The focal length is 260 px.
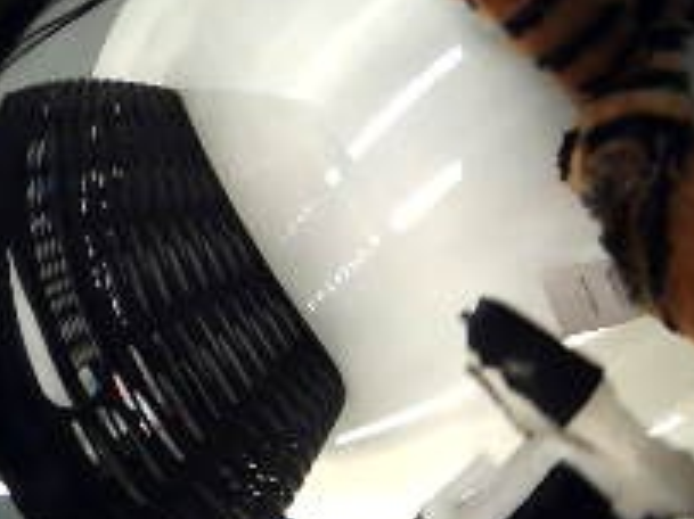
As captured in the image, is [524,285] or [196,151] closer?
[524,285]

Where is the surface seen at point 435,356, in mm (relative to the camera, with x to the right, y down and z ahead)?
(36, 40, 96)

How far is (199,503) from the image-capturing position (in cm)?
4.8

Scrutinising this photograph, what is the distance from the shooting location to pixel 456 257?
0.09 metres

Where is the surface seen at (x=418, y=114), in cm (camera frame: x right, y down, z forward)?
(2.2, -5.0, 8.1)

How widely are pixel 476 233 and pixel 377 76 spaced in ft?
0.22

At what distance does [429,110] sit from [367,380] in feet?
0.39

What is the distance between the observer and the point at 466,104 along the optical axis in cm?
7.2

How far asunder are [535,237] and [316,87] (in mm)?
99

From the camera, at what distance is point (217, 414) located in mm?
71

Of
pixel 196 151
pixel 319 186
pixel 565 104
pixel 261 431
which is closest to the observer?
pixel 565 104

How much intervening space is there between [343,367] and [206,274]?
0.08 meters

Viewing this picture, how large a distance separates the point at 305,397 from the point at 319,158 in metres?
0.10

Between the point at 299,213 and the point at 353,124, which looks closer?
the point at 353,124

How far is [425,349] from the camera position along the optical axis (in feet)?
0.32

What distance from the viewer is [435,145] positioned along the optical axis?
0.263ft

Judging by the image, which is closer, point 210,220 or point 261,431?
point 261,431

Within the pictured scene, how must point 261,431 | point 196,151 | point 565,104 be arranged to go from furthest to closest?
1. point 196,151
2. point 261,431
3. point 565,104

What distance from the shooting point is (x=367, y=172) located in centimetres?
9.5

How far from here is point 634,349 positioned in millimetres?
53

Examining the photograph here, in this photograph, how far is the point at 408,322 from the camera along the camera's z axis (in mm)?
100

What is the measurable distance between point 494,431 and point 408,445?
0.167 ft

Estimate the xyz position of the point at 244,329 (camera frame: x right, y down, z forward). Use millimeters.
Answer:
(-41, 26, 98)
